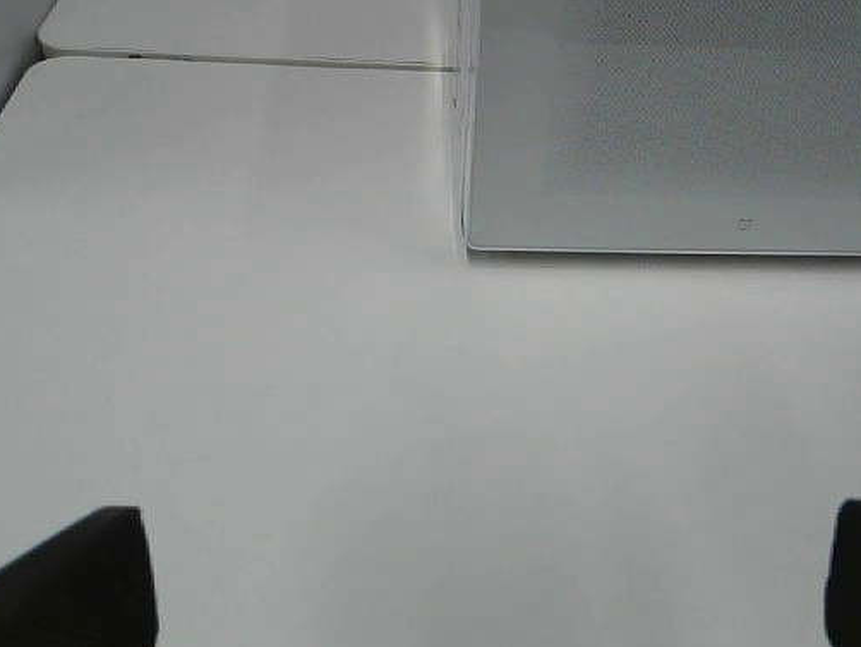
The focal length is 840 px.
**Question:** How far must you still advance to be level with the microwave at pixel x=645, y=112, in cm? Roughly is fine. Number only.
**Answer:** 36

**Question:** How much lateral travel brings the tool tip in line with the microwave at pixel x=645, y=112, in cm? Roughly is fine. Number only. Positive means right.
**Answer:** 9

